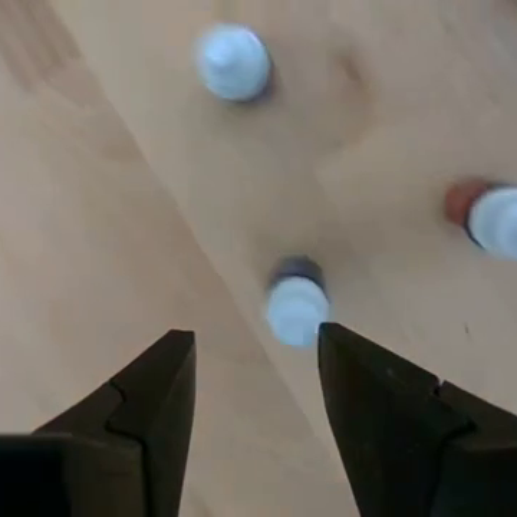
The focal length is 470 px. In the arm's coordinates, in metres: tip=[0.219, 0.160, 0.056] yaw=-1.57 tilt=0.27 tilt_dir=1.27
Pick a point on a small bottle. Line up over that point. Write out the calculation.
Small bottle: at (299, 302)
Going straight down, the gripper lands at: (278, 284)
Gap right in the image ≈ 0.007 m
Gap up in the image ≈ -0.005 m
Image right, in the arm's axes = (cos(yaw), sin(yaw)) = (cos(-1.57), sin(-1.57)) = (0.001, -1.000)
Image up, in the arm's axes = (-sin(yaw), cos(yaw)) = (1.000, 0.001)
Move = gap right × image right + gap up × image up = 0.007 × (0.001, -1.000) + (-0.005) × (1.000, 0.001) = (-0.005, -0.007) m
New position = tip + move = (0.219, 0.160) + (-0.005, -0.007) = (0.214, 0.153) m
Length of the move = √((-0.005)² + (-0.007)²) = 0.009 m
Lined up already (within 0.02 m)? 0.009 < 0.02, so yes
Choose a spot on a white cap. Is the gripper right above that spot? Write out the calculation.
White cap: at (516, 221)
Going straight down, the gripper lands at: (278, 284)
Gap right in the image ≈ 0.056 m
Gap up in the image ≈ 0.027 m
Image right, in the arm's axes = (cos(yaw), sin(yaw)) = (cos(-1.57), sin(-1.57)) = (0.001, -1.000)
Image up, in the arm's axes = (-sin(yaw), cos(yaw)) = (1.000, 0.001)
Move = gap right × image right + gap up × image up = 0.056 × (0.001, -1.000) + 0.027 × (1.000, 0.001) = (0.027, -0.056) m
New position = tip + move = (0.219, 0.160) + (0.027, -0.056) = (0.246, 0.104) m
Length of the move = √(0.027² + (-0.056)²) = 0.062 m
Lined up (within 0.02 m)? 0.062 ≥ 0.02, so no
